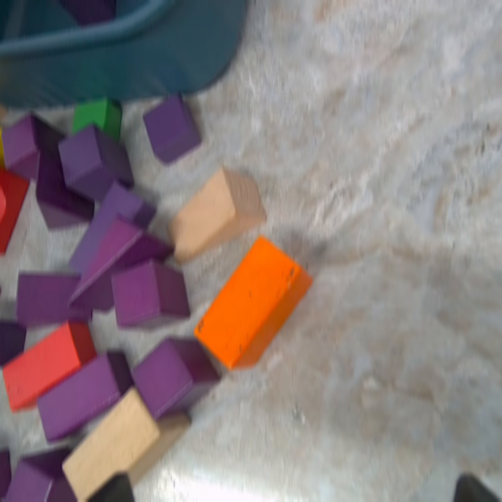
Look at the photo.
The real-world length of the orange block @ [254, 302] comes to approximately 3 inches.
